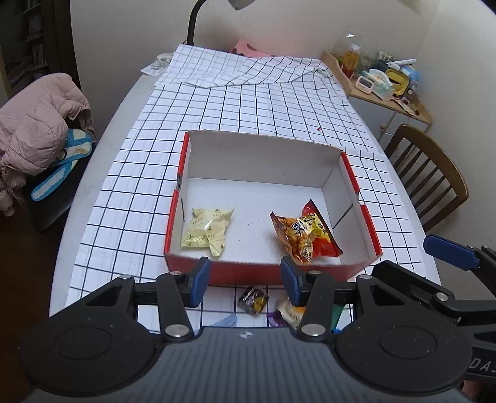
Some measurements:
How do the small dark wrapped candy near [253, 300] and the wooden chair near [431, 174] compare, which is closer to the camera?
small dark wrapped candy
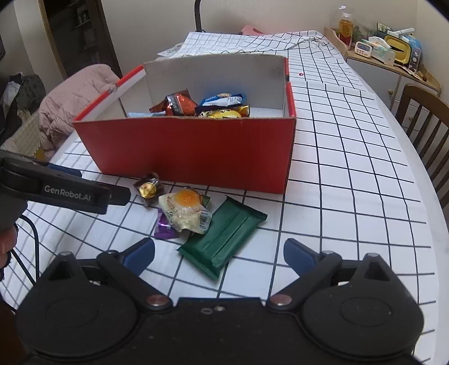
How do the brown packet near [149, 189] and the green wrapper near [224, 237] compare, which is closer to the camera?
green wrapper
